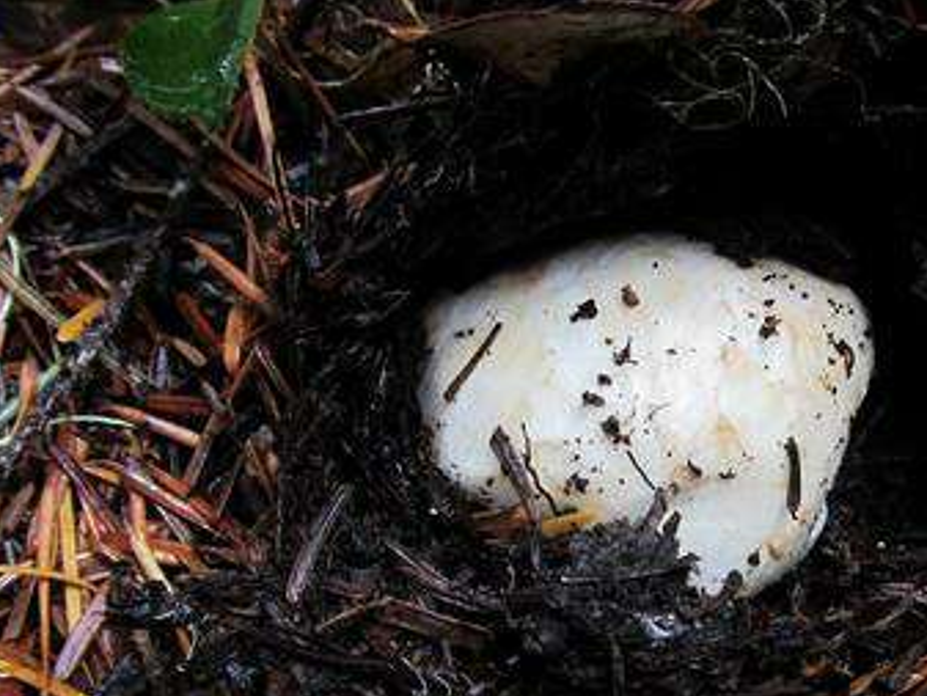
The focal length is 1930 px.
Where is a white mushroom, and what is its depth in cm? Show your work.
Location: (656, 394)
Opposite edges: (430, 361), (848, 422)
Size in the image = √((848 − 430)² + (422 − 361)²) = 422 px
Actual size ≈ 6.0 cm
Depth = focal length × actual size / size in the image = 1930 × 6.0 / 422 = 27.4 cm
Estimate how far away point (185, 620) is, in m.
0.26
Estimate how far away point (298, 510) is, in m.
0.27
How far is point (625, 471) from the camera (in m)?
0.27
